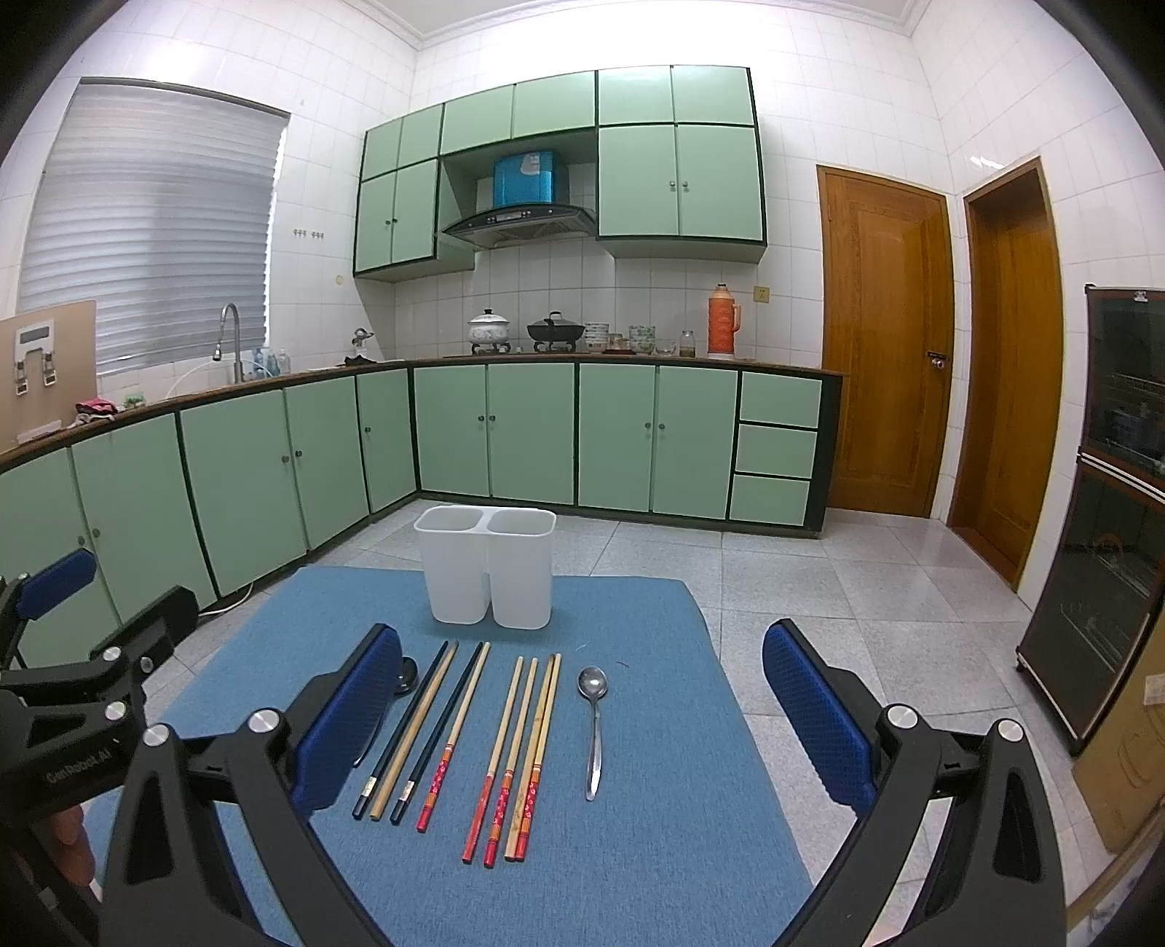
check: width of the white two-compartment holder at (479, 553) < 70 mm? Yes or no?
no

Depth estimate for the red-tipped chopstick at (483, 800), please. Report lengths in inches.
10.4 in

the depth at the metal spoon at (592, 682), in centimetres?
39.5 cm

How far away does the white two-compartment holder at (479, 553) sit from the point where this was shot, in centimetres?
46.0 cm

